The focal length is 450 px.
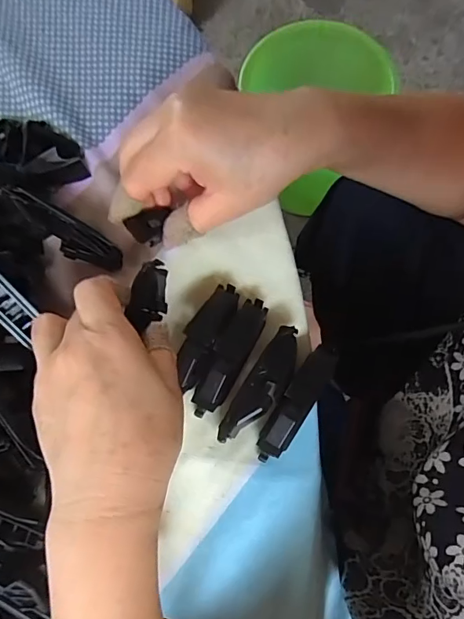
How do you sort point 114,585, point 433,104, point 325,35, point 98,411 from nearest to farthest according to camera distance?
point 114,585
point 98,411
point 433,104
point 325,35

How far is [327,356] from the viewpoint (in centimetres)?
27.5

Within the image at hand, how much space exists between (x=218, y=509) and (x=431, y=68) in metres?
1.510

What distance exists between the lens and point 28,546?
22.7 centimetres

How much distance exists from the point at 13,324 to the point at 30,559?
0.432 ft

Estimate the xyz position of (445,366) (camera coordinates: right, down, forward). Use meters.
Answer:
(0.179, 0.051, 0.358)

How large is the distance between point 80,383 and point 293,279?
0.158 metres

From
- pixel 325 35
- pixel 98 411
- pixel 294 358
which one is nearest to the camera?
pixel 98 411

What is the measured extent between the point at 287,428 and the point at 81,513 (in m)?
0.122

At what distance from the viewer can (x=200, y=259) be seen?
31.1cm

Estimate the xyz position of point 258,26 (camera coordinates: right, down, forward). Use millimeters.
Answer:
(95, -850, 1565)

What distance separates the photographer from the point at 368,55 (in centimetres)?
99.9

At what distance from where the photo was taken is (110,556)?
0.555ft

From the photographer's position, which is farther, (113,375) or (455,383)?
(455,383)

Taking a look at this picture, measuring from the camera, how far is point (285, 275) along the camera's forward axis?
306 millimetres

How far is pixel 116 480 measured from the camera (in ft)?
0.596

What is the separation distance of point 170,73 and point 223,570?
0.344 meters

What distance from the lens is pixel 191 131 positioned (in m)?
0.253

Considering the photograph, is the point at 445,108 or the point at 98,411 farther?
the point at 445,108

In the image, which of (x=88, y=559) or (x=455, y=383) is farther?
(x=455, y=383)

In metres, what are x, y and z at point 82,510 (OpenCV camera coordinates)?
(-0.061, 0.085, 0.178)

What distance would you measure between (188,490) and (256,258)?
0.157 m

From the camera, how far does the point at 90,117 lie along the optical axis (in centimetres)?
35.7
